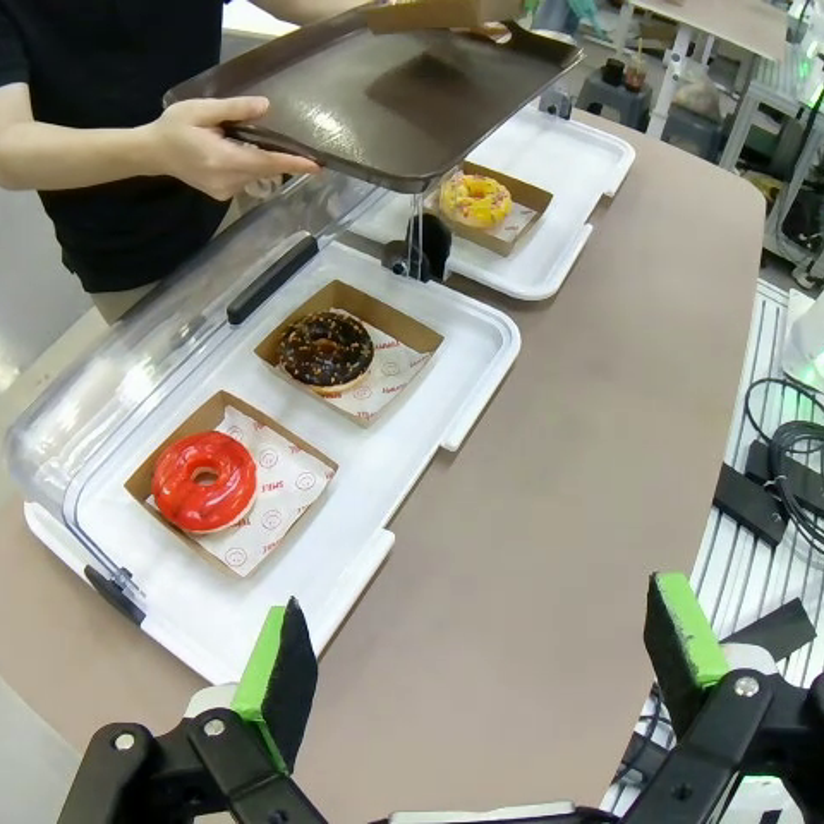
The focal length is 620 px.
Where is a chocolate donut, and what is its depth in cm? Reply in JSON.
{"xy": [325, 351], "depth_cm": 59.7}
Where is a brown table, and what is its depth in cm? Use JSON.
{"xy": [560, 514], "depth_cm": 55.1}
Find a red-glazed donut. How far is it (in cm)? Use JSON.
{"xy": [203, 479], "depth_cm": 50.8}
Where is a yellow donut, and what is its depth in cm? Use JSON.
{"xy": [476, 199], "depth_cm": 76.6}
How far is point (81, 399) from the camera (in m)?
0.365
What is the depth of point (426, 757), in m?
0.422
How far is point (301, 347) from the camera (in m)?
0.593
